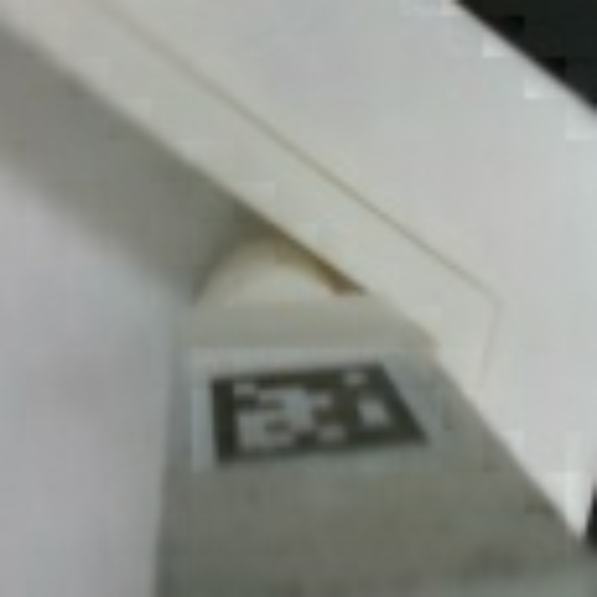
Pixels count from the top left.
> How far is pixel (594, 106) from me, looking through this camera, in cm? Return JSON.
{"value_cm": 15.3}
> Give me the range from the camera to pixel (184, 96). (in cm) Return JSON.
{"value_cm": 11.7}
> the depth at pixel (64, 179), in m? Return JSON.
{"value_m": 0.141}
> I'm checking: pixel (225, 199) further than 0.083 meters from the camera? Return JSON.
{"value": true}
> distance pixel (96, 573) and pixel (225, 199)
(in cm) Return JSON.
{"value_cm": 4.5}
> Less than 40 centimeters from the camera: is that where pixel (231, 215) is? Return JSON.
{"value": true}
